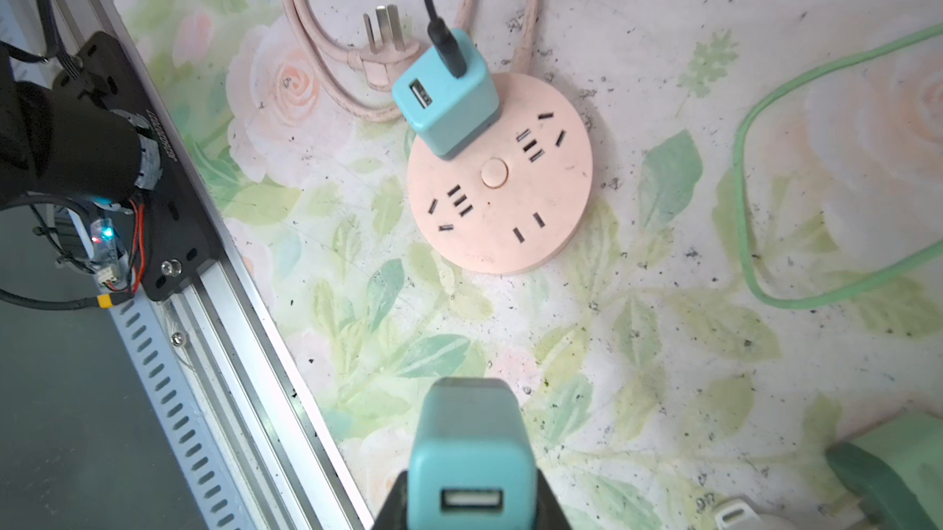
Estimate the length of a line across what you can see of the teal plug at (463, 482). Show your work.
Real size ≈ 2.5 cm
Opposite edges: (408, 482), (536, 484)
Apparent size = √((536 - 408)² + (484 - 482)²) = 128 px
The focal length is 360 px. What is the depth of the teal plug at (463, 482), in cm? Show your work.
Depth = focal length × real size / apparent size = 360 × 2.5 / 128 = 7.0 cm
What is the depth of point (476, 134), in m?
0.192
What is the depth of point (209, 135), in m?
0.272
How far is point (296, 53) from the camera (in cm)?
25.5
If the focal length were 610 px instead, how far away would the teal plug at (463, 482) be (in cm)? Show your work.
Depth = focal length × real size / apparent size = 610 × 2.5 / 128 = 11.9 cm
